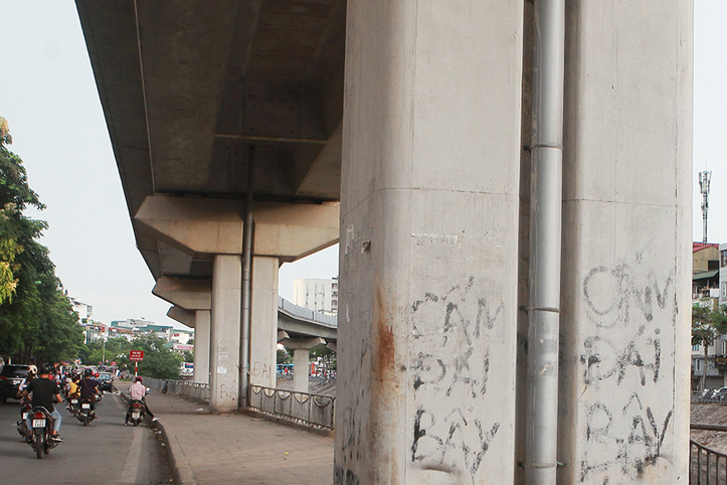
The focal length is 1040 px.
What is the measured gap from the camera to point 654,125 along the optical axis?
25.1 ft

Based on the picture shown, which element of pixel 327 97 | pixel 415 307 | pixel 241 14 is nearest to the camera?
pixel 415 307

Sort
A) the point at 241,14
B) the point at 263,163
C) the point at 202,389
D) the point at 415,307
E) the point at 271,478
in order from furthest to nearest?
the point at 202,389 > the point at 263,163 > the point at 241,14 > the point at 271,478 > the point at 415,307

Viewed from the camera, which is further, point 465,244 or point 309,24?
point 309,24

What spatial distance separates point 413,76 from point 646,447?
3117mm

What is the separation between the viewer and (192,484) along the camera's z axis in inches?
501

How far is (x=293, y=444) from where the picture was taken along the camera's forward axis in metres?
20.8

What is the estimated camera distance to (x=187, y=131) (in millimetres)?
25358

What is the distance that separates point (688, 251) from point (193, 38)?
1255cm

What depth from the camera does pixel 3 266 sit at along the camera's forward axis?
3866 cm

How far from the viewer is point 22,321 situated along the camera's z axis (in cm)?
5147

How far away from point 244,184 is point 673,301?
27.7m

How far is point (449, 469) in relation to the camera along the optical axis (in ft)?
22.8

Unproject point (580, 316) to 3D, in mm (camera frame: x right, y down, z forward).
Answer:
(1569, 531, 7367)

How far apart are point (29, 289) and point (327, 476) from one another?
40461 mm

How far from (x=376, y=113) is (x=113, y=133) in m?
20.4

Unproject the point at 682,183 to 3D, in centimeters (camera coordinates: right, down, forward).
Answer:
(240, -44, 767)

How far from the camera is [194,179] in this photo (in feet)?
108

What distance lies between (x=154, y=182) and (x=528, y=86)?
2729 cm

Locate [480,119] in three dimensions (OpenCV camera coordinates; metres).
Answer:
(0.82, -0.85, 7.26)

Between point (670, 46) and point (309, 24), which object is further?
point (309, 24)

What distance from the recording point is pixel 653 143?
762 cm

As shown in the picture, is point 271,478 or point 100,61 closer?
point 271,478
